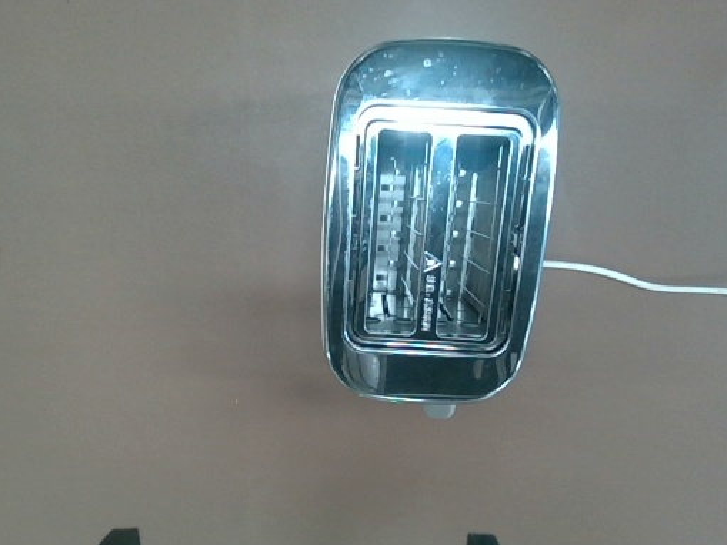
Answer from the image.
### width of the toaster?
15.5 cm

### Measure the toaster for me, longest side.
24.6 cm

